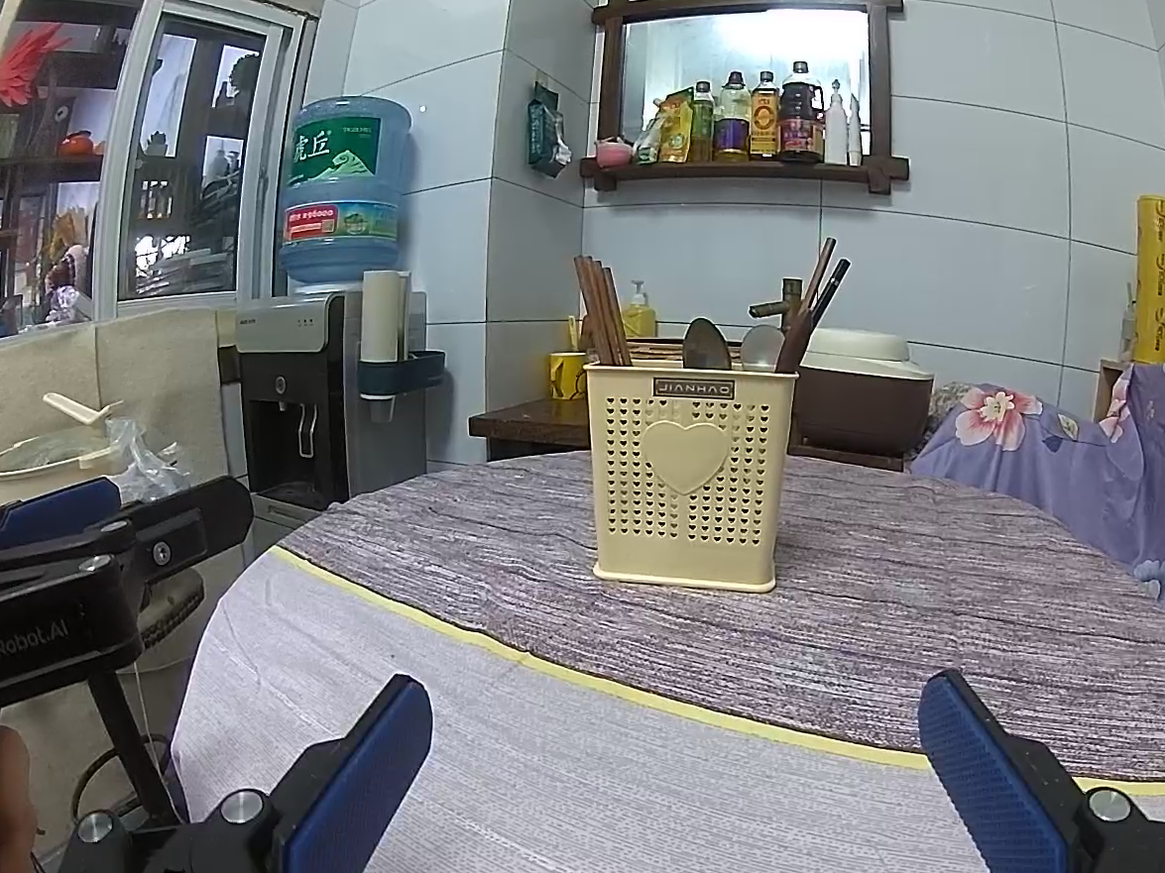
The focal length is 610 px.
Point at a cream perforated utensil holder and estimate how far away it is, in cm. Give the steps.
Location: (685, 486)
Edges: (593, 468), (781, 484)
Apparent span = √((781 - 593)² + (484 - 468)²) = 189 px
Actual span ≈ 12.9 cm
Depth = focal length · actual span / apparent span = 610 · 12.9 / 189 = 41.6 cm
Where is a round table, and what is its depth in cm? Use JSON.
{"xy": [634, 817], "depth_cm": 22.2}
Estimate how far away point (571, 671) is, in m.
0.325
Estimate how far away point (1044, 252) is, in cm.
110.3
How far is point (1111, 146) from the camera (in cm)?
96.0
